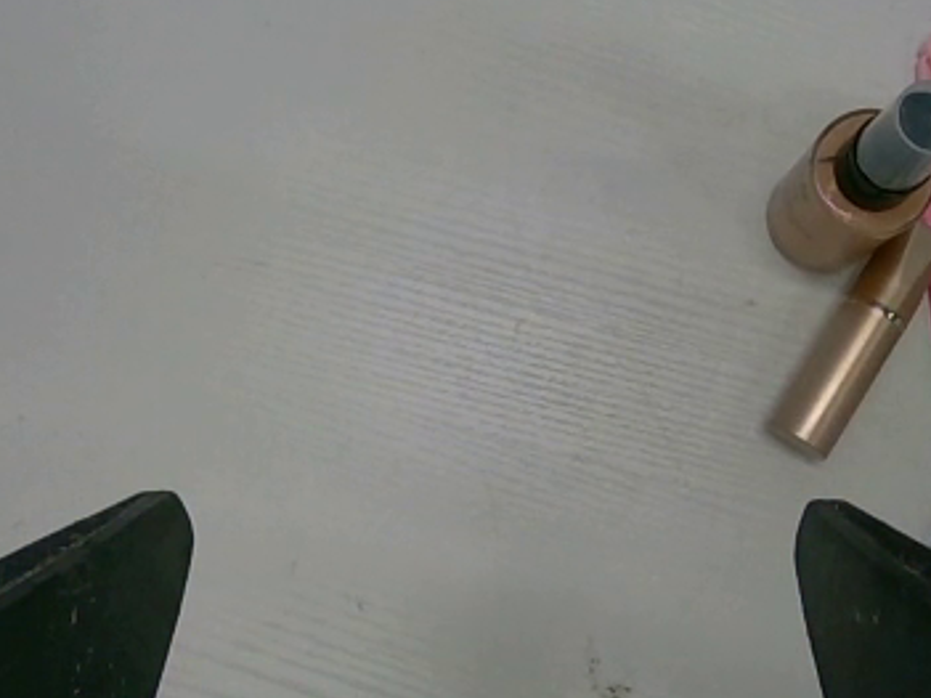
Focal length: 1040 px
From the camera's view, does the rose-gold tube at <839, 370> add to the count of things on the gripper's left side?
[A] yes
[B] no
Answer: [B]
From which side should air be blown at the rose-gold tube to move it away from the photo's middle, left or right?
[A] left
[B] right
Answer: [A]
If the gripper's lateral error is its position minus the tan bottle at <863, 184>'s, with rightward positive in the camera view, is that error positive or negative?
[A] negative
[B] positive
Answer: [A]
